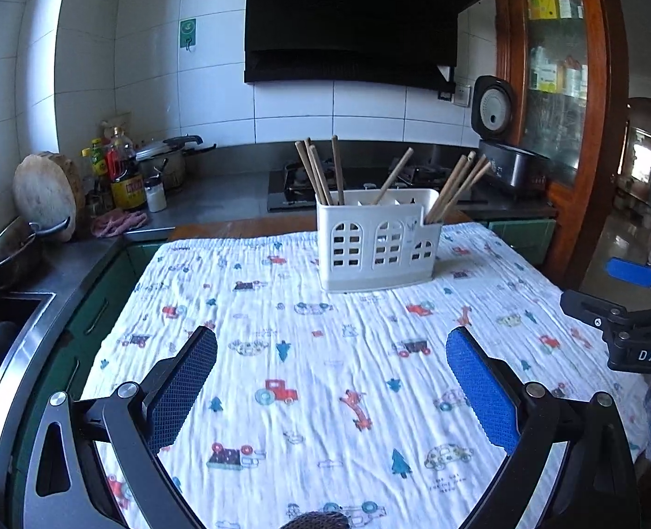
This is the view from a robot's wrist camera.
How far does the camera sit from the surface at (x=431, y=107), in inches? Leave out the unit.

43.7

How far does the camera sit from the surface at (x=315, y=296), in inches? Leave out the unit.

17.2

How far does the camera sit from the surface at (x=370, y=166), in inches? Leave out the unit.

47.2

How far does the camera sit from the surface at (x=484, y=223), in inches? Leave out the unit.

33.2

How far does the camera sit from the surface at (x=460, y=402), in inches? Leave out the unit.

10.4

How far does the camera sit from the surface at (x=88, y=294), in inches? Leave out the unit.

19.7

